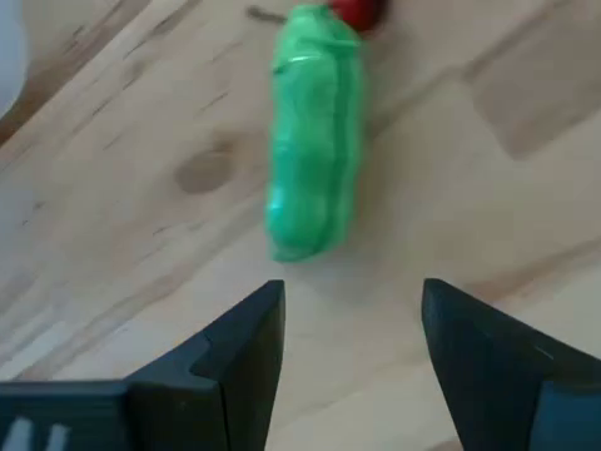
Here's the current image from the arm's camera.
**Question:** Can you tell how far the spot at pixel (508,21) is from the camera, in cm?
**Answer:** 13.6 cm from the camera.

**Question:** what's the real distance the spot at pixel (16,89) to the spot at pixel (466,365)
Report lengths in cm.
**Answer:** It comes to 19.7 cm.

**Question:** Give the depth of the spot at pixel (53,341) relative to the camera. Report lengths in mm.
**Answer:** 209 mm.

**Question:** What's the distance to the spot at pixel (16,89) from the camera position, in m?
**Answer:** Around 0.173 m.

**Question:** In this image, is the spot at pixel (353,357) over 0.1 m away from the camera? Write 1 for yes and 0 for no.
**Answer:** 1

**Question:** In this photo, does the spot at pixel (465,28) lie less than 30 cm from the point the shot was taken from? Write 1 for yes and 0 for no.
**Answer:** 1

